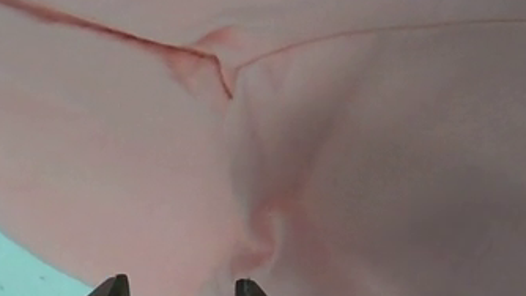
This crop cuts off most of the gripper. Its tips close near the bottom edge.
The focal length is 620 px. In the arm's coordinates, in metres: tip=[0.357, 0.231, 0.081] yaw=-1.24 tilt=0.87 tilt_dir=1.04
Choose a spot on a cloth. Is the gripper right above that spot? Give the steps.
Cloth: at (383, 77)
Going straight down, the gripper lands at: (289, 244)
Offset right in the picture ≈ 0.026 m
Offset up in the picture ≈ 0.050 m
Picture right, in the arm's axes = (cos(yaw), sin(yaw)) = (cos(-1.24), sin(-1.24)) = (0.325, -0.946)
Picture up, in the arm's axes = (-sin(yaw), cos(yaw)) = (0.946, 0.325)
Move = offset right * picture right + offset up * picture up = 0.026 * (0.325, -0.946) + 0.050 * (0.946, 0.325) = (0.056, -0.008) m
Target = tip + move = (0.357, 0.231) + (0.056, -0.008) = (0.413, 0.223) m
Distance to move = sqrt(0.056^2 + (-0.008)^2) = 0.057 m
Lined up (within 0.02 m)? 0.057 >= 0.02, so no
